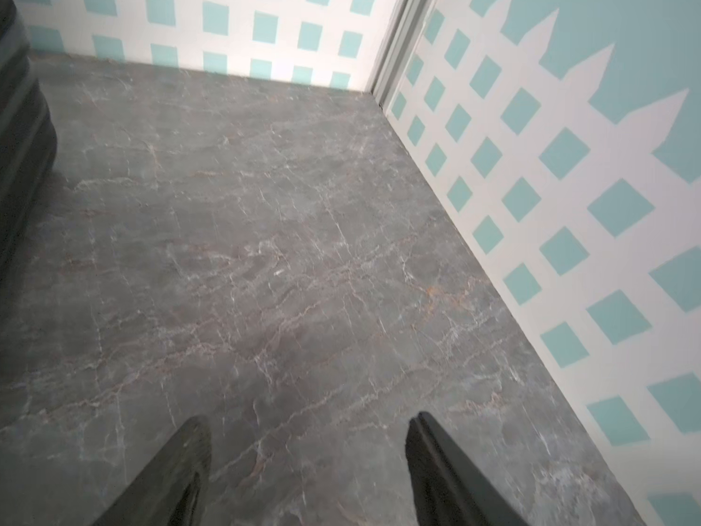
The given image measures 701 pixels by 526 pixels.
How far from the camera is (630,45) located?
10.25 inches

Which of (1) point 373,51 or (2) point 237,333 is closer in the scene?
(2) point 237,333

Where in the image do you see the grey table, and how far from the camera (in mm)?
(255, 255), 237 mm

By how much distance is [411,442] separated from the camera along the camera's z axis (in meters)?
0.094

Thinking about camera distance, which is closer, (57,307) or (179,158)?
(57,307)

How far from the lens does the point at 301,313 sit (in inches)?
8.76

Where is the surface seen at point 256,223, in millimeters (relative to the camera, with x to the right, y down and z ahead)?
(-79, -31, 256)

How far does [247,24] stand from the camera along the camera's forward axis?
0.382m

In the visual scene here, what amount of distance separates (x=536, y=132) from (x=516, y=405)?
9.04 inches

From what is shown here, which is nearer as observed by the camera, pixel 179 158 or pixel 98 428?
pixel 98 428

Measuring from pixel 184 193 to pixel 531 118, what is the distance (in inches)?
12.84

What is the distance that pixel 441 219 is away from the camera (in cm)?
35.2

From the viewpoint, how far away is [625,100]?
0.265 m

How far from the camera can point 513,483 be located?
0.209m

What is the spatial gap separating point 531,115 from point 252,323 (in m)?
0.314

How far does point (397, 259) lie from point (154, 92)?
0.977 feet

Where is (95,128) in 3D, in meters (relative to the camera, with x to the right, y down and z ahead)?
(-0.226, -0.111, 0.252)

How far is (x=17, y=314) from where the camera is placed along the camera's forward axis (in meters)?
0.154
